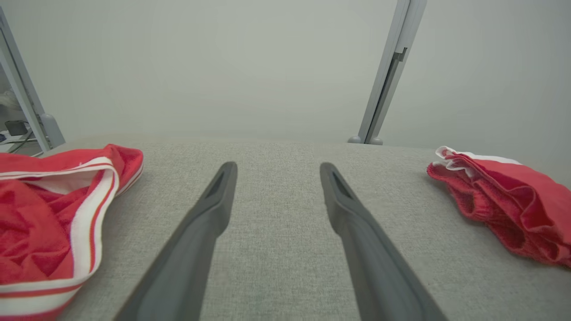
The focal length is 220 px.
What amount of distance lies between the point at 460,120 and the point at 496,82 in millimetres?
133

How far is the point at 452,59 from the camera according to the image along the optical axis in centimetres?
56.8

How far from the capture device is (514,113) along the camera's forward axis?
64.0cm

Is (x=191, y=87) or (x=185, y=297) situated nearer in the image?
(x=185, y=297)

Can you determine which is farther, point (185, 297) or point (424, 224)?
point (424, 224)

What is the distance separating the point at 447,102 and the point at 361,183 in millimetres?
551

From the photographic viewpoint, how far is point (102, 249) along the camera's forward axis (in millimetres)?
172

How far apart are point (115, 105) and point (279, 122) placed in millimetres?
493

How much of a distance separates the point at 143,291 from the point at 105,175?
0.609 ft

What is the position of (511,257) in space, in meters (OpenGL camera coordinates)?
(0.212, -0.098, -0.194)

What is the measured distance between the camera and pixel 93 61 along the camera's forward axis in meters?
0.575

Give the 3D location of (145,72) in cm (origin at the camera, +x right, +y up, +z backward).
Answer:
(-38.3, 21.8, -59.1)

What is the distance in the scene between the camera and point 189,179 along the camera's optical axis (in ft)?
0.839

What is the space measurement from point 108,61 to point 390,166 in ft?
2.397

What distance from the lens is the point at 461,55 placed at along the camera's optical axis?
56.2 centimetres

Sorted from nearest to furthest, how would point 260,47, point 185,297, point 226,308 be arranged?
point 185,297, point 226,308, point 260,47

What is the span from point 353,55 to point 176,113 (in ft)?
1.727

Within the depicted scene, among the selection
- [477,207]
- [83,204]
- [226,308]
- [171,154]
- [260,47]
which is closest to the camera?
[226,308]

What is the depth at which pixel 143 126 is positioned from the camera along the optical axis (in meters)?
0.676

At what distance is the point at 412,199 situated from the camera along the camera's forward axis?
25.4 centimetres

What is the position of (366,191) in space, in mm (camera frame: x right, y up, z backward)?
(95, -46, -259)

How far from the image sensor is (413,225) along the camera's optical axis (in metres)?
0.219

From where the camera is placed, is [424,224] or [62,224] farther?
[424,224]
